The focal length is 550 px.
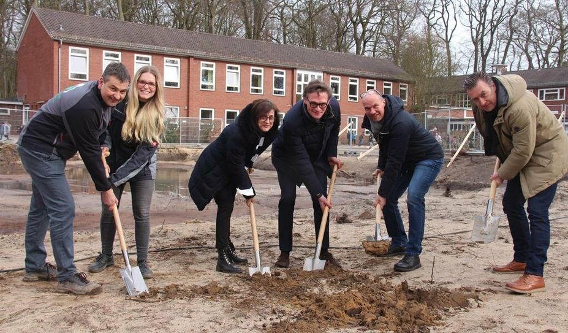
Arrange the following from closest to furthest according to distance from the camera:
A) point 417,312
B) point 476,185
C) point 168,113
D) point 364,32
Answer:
point 417,312
point 476,185
point 168,113
point 364,32

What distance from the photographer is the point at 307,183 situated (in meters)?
5.45

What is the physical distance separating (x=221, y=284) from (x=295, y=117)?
1.71m

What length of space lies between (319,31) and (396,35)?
6867 millimetres

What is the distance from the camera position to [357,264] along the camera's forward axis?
580 cm

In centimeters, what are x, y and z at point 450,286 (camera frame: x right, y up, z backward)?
(146, -105, -482)

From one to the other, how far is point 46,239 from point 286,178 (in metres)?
3.26

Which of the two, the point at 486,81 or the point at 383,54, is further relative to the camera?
the point at 383,54

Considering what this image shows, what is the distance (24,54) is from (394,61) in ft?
99.2

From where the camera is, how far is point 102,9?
40.9 m

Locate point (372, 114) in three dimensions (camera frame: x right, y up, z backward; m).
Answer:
(0.85, 0.50, -5.30)

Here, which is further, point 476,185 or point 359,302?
point 476,185

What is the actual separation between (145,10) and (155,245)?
39.3 metres

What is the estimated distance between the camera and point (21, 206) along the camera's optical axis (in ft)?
33.4

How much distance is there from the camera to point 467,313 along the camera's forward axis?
4.11 m

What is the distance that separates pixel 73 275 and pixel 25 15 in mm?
39456

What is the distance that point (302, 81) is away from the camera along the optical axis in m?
41.4

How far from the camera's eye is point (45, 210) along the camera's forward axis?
481 centimetres

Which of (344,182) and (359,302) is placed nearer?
(359,302)

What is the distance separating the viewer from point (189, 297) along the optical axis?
444 cm

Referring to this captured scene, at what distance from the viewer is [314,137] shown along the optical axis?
5492 mm

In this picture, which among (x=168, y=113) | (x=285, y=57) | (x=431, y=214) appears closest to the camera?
(x=431, y=214)

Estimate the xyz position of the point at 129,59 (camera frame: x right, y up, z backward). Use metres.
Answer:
(-9.63, 6.68, -34.41)
